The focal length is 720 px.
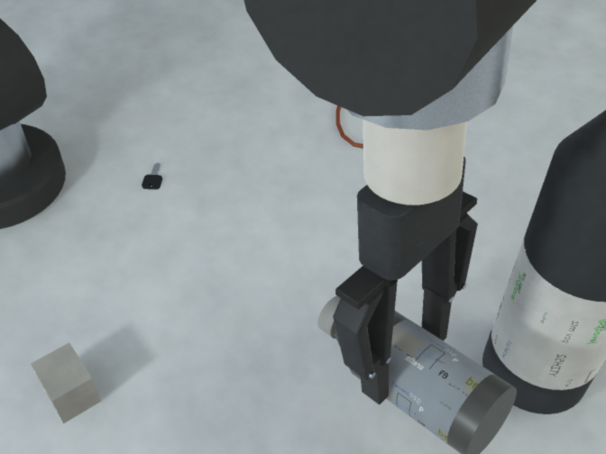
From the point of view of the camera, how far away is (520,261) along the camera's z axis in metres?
0.528

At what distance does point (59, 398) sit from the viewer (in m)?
0.565

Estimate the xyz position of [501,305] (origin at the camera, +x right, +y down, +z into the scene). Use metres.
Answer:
(0.158, 0.063, 0.578)

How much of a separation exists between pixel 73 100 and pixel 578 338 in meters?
0.647

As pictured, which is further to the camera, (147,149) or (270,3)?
(147,149)

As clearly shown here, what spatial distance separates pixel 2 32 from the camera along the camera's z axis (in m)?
0.666

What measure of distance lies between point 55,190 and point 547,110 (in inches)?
22.73

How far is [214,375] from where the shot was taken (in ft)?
2.043

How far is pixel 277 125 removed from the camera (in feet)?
2.793

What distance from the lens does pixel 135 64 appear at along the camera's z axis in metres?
0.935

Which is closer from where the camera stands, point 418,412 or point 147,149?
point 418,412

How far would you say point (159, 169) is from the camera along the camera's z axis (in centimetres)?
79.6

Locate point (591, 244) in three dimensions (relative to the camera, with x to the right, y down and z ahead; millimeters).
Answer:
(179, 11, 455)

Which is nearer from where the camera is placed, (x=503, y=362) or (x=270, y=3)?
(x=270, y=3)

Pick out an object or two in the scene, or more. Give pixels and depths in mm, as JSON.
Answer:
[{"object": "key", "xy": [152, 179], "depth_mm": 783}, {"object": "bottle", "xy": [591, 245], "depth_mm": 455}, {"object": "block", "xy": [66, 382], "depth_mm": 573}]

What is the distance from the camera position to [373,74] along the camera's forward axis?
28.4 centimetres

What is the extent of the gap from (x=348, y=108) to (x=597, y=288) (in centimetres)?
26.2

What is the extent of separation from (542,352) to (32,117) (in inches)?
25.14
